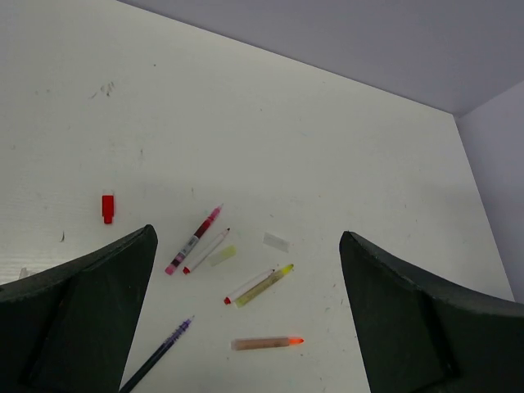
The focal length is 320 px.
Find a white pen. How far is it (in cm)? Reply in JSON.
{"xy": [221, 237], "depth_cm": 44.5}
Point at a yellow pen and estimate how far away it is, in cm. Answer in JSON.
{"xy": [259, 288], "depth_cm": 44.6}
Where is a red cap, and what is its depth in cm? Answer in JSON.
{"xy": [108, 200], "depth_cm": 39.0}
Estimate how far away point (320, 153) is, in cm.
59.2
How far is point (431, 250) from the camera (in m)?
0.641
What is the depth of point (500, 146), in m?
0.799
